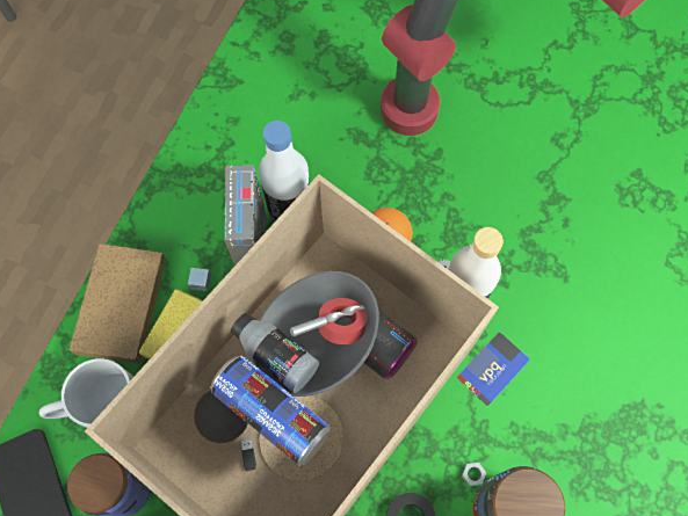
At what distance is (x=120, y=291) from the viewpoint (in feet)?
3.367

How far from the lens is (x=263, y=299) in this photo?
104.3 cm

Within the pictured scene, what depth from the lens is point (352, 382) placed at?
3.306ft

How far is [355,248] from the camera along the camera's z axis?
1.036 meters

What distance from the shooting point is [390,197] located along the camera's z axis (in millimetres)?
1099

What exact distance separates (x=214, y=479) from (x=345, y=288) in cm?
28.5

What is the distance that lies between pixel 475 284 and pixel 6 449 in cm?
60.4

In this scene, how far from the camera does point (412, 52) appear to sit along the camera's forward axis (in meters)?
0.960

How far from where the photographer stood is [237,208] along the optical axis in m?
0.920

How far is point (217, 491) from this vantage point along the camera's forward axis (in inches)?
37.94

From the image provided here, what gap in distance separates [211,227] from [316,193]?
0.687 ft

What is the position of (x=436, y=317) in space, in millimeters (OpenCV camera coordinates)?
(123, 78, 1032)

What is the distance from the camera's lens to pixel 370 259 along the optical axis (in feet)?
3.371

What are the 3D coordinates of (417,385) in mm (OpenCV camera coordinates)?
(94, 164, 1006)

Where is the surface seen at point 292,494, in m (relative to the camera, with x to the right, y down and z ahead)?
(-0.062, 0.289, 0.961)
